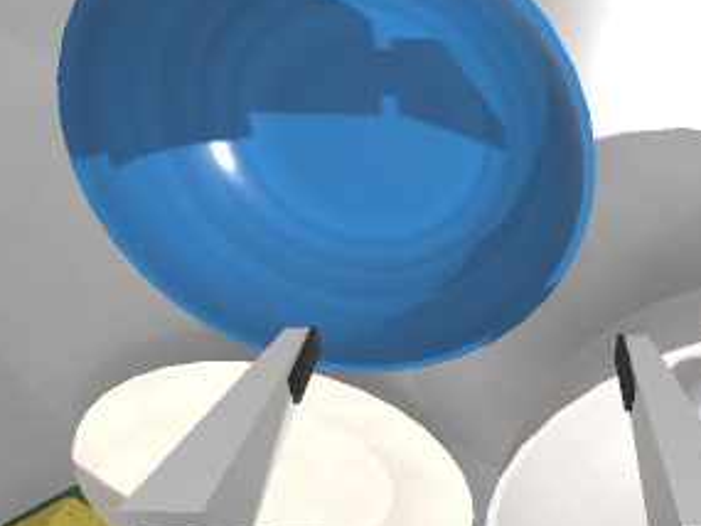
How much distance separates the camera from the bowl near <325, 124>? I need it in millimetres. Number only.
197
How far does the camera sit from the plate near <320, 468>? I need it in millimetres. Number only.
304
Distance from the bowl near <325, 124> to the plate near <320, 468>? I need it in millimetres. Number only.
181
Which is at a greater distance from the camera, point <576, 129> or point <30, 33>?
point <30, 33>
